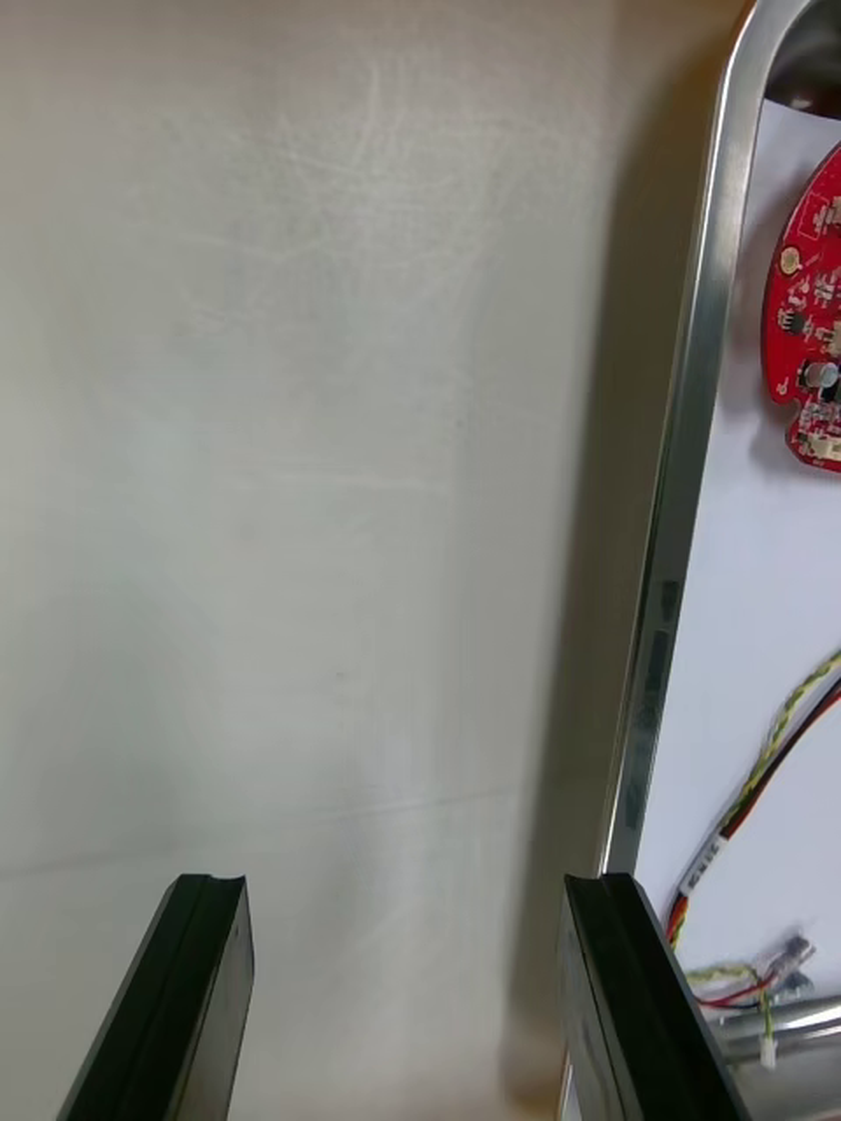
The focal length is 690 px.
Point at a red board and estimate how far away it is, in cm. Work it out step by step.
Location: (801, 317)
Edge pixels: (801, 198), (801, 459)
Apparent size = 459 - 198 = 261 px
Actual size: about 6.8 cm
Distance = focal length * actual size / apparent size = 690 * 6.8 / 261 = 18.0 cm
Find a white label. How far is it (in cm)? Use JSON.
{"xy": [717, 843], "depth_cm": 23.4}
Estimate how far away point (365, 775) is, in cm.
19.4
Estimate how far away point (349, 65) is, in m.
0.15
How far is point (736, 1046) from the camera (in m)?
0.25
